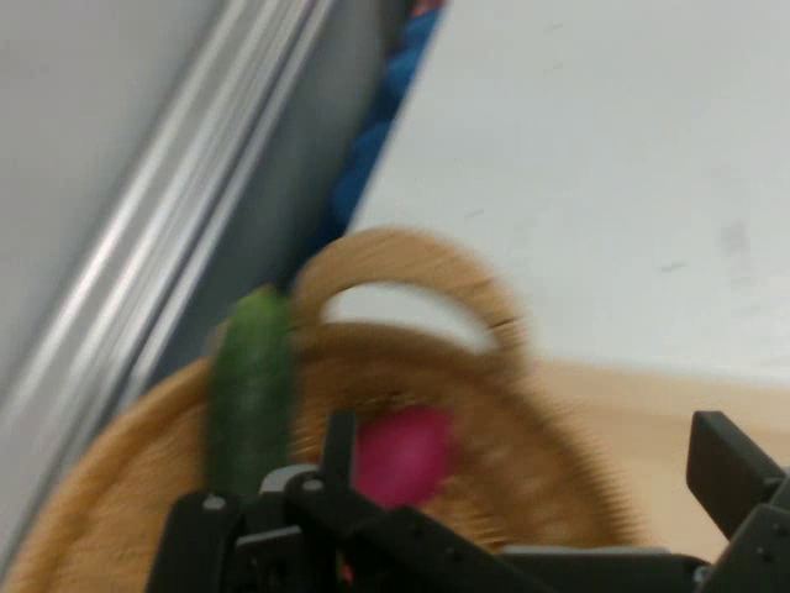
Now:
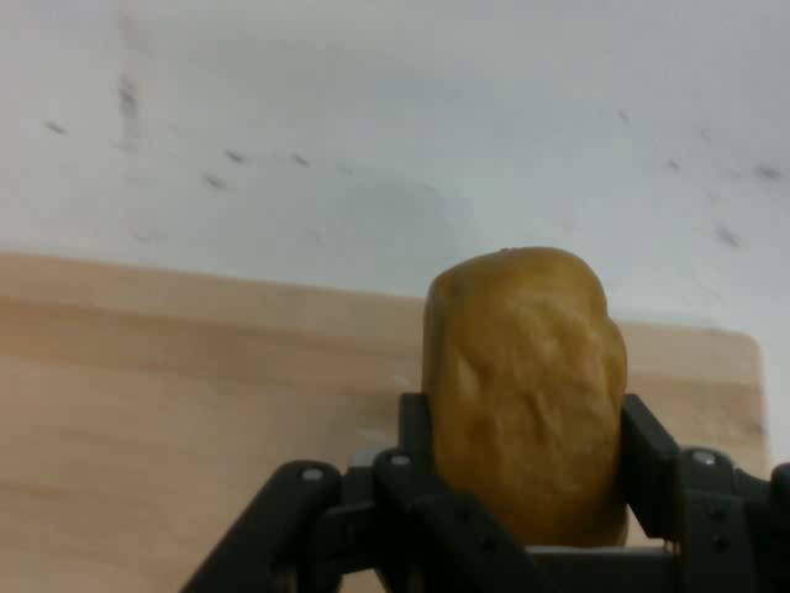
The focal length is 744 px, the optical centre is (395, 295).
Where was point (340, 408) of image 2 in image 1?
out of view
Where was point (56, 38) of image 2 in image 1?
[649, 179]
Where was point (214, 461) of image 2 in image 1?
out of view
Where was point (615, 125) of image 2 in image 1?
out of view
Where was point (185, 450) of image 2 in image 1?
out of view
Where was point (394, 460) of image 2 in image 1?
on the gripper
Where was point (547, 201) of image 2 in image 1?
out of view
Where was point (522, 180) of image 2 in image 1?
out of view
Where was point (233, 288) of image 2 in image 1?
out of view
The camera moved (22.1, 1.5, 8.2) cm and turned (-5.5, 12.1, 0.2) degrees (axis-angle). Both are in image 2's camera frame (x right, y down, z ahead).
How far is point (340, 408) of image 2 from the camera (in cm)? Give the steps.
Match in image 1: out of view, so can't triangulate
Depth ≈ 30.6 cm
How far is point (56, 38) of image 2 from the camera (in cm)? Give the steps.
Match in image 1: (649, 179)
Lens distortion: small
With the camera's turn undone = (649, 179) rotated by (5.5, -12.1, -0.2) degrees = (486, 111)
Shift in x = 486 - 56 = 430 px
Pixels from centre = 486 - 395 = 91 px
Depth = (focal length * move right - pixels from centre * move ahead) / shift = (744 * 22.1 - 91 * 8.2) / 430 = (16442.4 - 746.2) / 430 = 15696.2 / 430 = 36.5 cm
